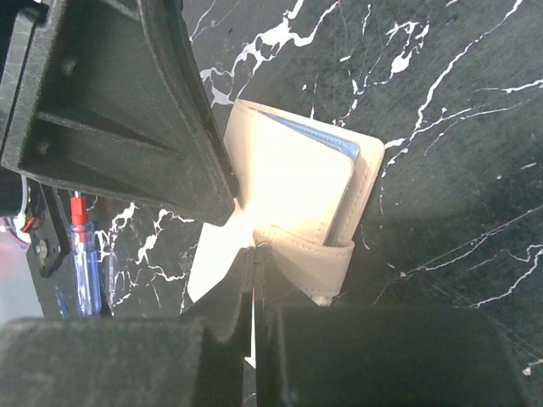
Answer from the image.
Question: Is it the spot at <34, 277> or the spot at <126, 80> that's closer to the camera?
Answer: spot at <126, 80>

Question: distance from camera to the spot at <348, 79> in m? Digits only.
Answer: 0.152

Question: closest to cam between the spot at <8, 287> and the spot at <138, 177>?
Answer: spot at <138, 177>

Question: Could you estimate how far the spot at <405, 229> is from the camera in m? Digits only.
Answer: 0.141

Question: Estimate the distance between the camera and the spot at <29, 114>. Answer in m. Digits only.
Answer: 0.104

